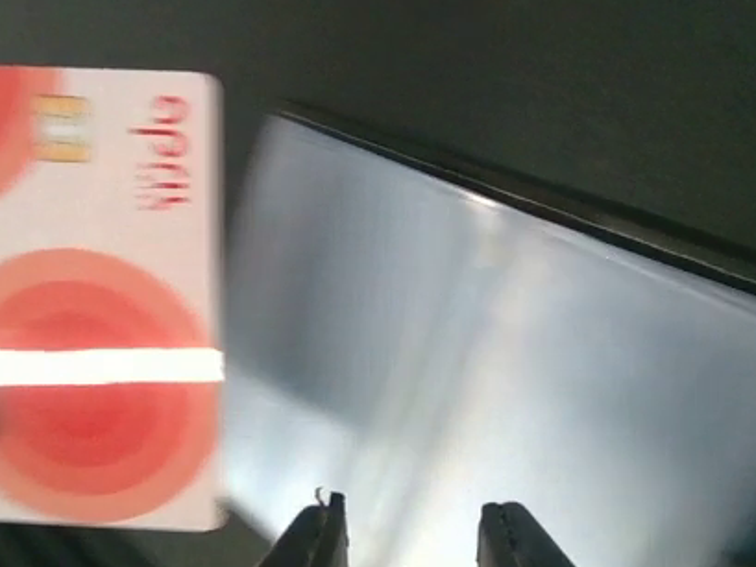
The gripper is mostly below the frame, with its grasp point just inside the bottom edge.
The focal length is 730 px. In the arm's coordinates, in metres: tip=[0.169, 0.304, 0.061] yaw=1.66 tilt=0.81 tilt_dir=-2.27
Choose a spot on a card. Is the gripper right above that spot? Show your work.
Card: at (63, 187)
Spot straight below the gripper: (565, 488)
Gap right in the picture ≈ -0.062 m
Gap up in the picture ≈ 0.053 m
Picture right, in the arm's axes = (cos(yaw), sin(yaw)) = (cos(1.66), sin(1.66)) = (-0.089, 0.996)
Picture up, in the arm's axes = (-sin(yaw), cos(yaw)) = (-0.996, -0.089)
Move = gap right × picture right + gap up × picture up = -0.062 × (-0.089, 0.996) + 0.053 × (-0.996, -0.089) = (-0.047, -0.066) m
Target = tip + move = (0.169, 0.304) + (-0.047, -0.066) = (0.122, 0.238) m
Distance to move = √((-0.047)² + (-0.066)²) = 0.081 m
Lined up (within 0.02 m)? 0.081 ≥ 0.02, so no
